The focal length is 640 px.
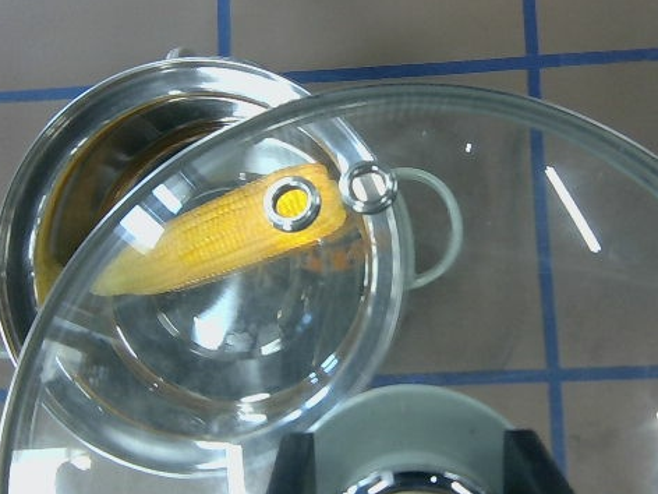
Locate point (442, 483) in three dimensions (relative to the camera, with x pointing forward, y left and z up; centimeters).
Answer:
(13.6, -2.4, -5.0)

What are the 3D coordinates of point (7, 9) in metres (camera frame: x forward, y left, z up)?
(0.537, 0.264, 0.196)

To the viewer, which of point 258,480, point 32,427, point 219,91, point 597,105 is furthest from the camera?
point 597,105

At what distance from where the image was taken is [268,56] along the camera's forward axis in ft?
1.671

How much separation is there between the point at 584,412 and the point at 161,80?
0.373 meters

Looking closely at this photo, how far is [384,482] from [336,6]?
1.432 feet

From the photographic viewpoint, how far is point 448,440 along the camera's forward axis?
152 mm

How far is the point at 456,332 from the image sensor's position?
18.41 inches

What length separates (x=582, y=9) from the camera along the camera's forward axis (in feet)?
1.576

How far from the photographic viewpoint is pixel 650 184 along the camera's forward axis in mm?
202

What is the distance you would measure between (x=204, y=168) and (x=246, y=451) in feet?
0.363

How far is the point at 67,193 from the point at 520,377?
340mm

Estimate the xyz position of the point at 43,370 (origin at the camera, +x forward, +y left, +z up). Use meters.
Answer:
(0.219, 0.094, -0.041)

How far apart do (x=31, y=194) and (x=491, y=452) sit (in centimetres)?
33.7

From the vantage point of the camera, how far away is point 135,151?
434mm

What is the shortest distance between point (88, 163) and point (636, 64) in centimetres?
40.0

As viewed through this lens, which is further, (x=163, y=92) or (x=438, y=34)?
(x=438, y=34)

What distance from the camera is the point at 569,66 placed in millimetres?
481

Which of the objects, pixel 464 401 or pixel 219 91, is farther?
pixel 219 91

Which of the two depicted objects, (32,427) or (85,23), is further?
(85,23)

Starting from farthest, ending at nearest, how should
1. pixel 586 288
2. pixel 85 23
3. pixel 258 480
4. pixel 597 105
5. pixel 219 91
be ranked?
1. pixel 85 23
2. pixel 597 105
3. pixel 586 288
4. pixel 219 91
5. pixel 258 480

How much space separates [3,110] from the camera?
53.6cm

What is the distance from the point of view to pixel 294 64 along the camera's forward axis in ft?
1.661
